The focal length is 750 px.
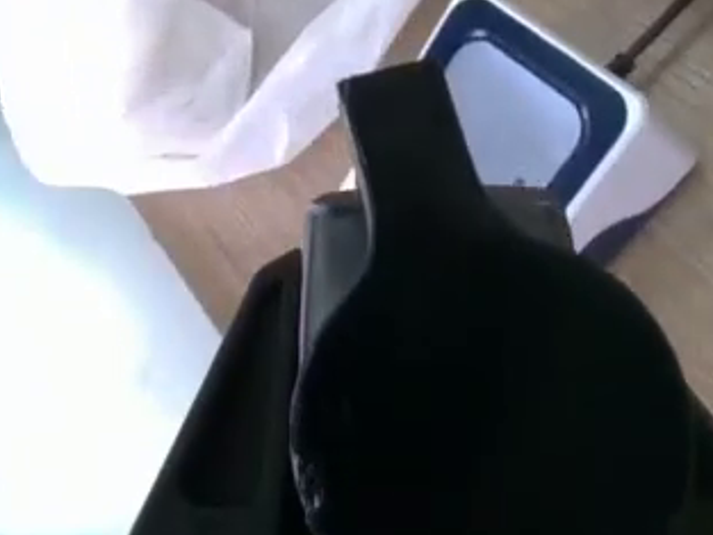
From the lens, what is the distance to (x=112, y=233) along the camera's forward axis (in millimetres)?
1699

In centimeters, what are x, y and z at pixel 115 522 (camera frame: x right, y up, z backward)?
(-52.3, -55.4, -156.7)

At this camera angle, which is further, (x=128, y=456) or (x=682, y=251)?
(x=128, y=456)

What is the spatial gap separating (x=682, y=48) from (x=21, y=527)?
1.882 meters

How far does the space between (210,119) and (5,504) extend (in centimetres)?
172.0

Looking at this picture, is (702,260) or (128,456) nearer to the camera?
(702,260)

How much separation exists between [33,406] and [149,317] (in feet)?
1.507

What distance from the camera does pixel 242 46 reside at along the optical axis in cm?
43.4

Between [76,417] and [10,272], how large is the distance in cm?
46.8

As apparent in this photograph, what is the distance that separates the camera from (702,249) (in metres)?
0.282

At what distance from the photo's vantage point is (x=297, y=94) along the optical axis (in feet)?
1.159

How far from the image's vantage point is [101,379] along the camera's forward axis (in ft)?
5.405

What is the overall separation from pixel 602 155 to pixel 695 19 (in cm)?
9.5

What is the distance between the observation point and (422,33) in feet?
1.211

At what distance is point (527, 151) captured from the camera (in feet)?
0.860

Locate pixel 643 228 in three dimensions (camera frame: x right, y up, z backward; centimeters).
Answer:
(11.4, 1.5, -29.6)

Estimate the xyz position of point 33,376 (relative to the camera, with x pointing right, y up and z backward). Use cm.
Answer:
(-79.3, -27.0, -179.6)

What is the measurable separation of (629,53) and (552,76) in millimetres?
68

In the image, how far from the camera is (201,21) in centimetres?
45.8

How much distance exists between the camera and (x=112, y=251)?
1.689 meters
